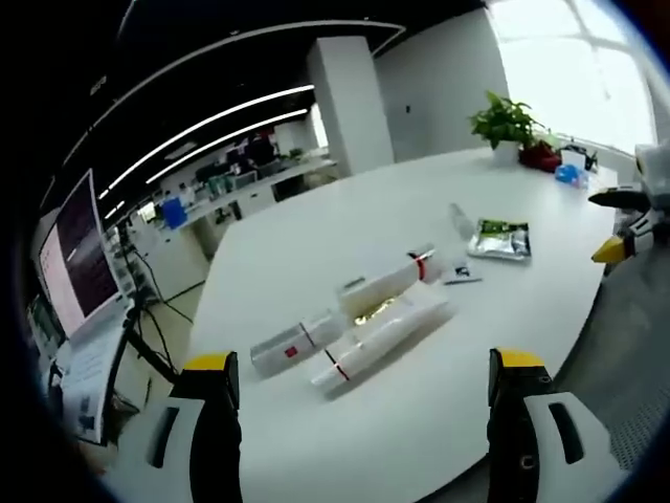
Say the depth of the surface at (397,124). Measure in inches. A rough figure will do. Maybe 113in.
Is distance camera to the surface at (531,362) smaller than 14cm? yes
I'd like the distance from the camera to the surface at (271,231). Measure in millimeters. I'd estimate 699mm.
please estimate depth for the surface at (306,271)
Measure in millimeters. Estimated at 427mm.
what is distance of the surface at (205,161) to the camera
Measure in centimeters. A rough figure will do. Depth: 392cm.
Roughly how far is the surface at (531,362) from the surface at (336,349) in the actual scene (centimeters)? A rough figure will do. Approximately 19cm.
